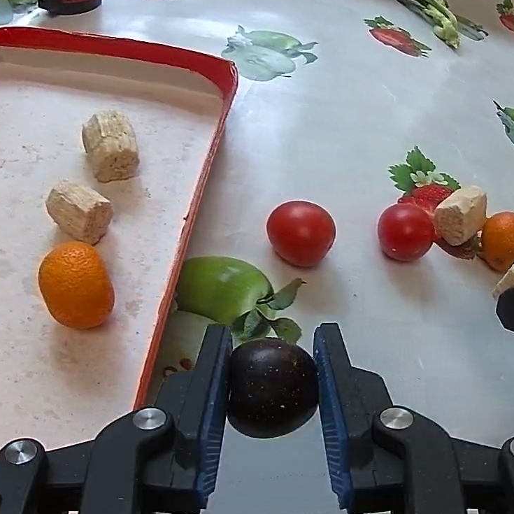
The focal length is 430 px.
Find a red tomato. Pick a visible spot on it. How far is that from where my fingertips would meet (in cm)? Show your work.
Where the fingertips would meet: pixel (269, 337), depth ≈ 13.1 cm
Red tomato: pixel (301, 229), depth ≈ 20.4 cm
Ahead = object depth − fingertip depth = 20.4 − 13.1 = 7.3 cm
Right of the fingertips ≈ 1.5 cm
Down from the fingertips ≈ -3.3 cm
Straight-line distance = √(ahead² + right² + down²) = √(7.3² + 1.5² + (-3.3)²) = 8.2 cm
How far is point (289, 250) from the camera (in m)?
0.21
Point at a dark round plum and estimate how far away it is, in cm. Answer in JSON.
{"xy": [275, 393], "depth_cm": 10.2}
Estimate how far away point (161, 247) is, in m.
0.21
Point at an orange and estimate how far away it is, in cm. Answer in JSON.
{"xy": [76, 289], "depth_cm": 15.3}
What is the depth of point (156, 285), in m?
0.19
